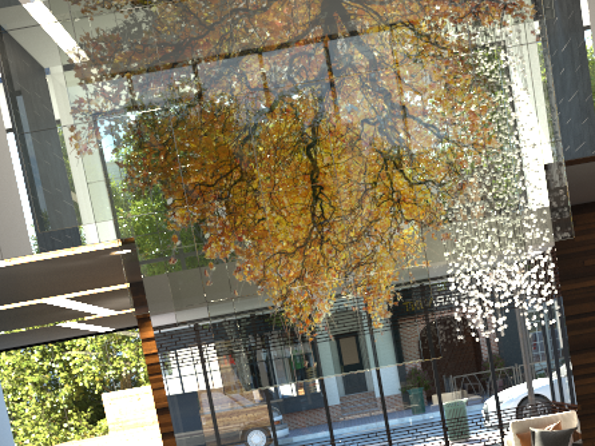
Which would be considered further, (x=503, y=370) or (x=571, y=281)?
(x=571, y=281)

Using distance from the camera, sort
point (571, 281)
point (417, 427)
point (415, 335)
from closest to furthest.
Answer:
point (415, 335) → point (417, 427) → point (571, 281)

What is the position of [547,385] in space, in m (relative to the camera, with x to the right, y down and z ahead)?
(1.73, 1.07, 7.99)

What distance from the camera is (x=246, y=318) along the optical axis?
7209mm

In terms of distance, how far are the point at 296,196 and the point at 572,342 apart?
4.61 m

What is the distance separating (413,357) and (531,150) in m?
1.40

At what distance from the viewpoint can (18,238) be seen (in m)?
8.26

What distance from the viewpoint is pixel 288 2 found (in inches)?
292

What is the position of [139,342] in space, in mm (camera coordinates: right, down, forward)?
(-2308, 1703, 17280)

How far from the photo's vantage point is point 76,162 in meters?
7.36

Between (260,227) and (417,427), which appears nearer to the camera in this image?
(260,227)

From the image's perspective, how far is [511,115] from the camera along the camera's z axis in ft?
23.9

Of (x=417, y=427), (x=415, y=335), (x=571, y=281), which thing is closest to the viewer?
(x=415, y=335)

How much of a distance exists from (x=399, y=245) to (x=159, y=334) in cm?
192

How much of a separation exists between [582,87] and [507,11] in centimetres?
114

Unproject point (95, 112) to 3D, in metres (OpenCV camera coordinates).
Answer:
(-1.17, -0.60, 7.39)

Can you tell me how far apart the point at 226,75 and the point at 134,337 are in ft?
34.1

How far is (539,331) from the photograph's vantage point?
8.03 metres

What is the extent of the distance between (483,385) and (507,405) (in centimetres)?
22

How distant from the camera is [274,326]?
7.20 meters

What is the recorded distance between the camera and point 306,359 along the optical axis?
23.5ft

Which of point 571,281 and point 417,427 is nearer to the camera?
point 417,427

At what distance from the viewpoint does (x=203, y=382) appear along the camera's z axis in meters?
8.09
